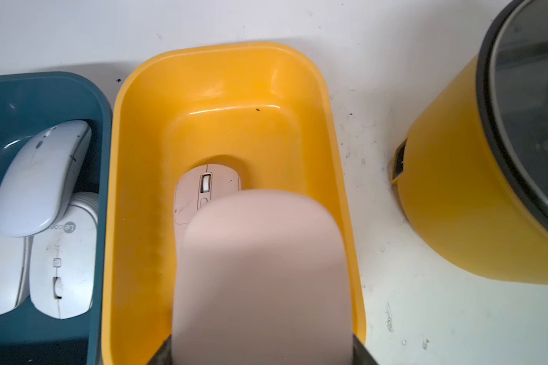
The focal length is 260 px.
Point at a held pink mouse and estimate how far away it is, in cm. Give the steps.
Location: (259, 276)
Endpoints: (172, 311), (350, 311)
Size in pixels = 350 - 172 = 178 px
Physical size ~ 5.4 cm
Distance from the camera = focal length * physical size / size in pixels = 260 * 5.4 / 178 = 7.9 cm
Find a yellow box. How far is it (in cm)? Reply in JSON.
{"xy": [143, 172], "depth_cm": 21.7}
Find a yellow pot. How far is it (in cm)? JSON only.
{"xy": [474, 211], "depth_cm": 15.6}
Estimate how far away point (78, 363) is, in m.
0.21
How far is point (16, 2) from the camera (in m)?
0.31
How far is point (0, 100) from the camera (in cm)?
21.9
